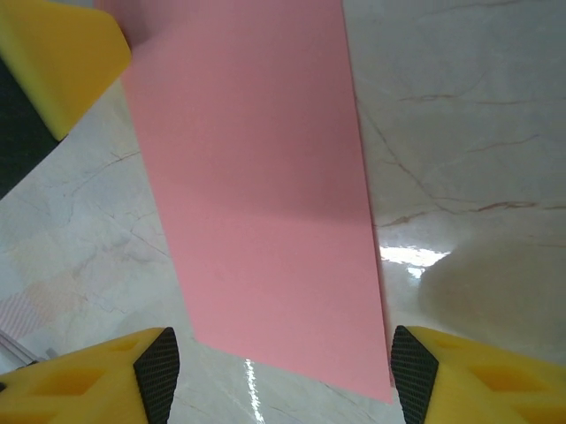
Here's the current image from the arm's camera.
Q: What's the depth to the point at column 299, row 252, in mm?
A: 117 mm
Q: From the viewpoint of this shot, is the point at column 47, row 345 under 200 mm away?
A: no
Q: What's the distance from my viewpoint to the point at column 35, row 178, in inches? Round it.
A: 9 in
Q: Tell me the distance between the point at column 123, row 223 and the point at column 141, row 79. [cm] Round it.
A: 8 cm
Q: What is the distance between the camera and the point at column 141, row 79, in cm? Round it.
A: 13 cm
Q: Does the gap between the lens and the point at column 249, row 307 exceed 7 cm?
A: yes
